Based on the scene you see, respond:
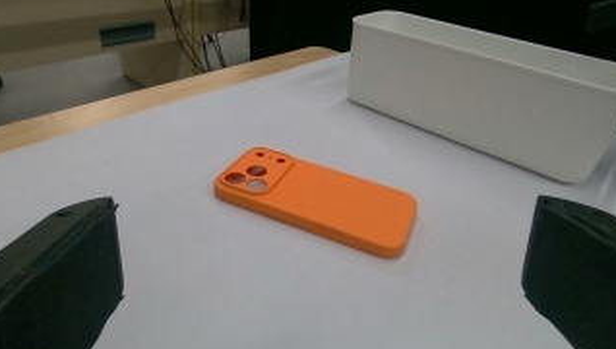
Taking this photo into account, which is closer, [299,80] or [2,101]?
[299,80]

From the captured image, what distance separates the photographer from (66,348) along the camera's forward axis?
66mm

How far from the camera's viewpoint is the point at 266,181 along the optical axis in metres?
0.332

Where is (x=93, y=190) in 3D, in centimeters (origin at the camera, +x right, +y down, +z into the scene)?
(-16.7, 1.3, 31.6)

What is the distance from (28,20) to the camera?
3.984 ft

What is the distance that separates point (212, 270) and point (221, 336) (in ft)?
0.165

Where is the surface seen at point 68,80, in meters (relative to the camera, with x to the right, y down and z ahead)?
(-1.159, -0.456, 1.960)

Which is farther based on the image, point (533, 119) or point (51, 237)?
point (533, 119)

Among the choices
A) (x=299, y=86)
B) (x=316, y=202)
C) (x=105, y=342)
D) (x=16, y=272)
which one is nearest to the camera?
(x=16, y=272)

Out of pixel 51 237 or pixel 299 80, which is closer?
pixel 51 237

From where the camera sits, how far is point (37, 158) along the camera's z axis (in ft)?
1.134

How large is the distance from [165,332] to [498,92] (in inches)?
13.94

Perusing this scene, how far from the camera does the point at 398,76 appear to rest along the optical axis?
46.4 cm

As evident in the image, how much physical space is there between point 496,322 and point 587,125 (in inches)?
8.36

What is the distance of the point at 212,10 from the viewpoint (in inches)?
66.52

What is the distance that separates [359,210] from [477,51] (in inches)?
11.08

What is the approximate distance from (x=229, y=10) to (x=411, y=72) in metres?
1.490

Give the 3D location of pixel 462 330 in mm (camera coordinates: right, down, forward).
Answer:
(89, 91, 248)

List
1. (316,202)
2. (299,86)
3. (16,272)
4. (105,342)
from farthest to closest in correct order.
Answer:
(299,86) > (316,202) > (105,342) > (16,272)

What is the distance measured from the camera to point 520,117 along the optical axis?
0.403 meters

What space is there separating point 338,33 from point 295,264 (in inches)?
45.98

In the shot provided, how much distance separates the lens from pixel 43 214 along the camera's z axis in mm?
288

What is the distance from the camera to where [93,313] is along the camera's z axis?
0.073 m
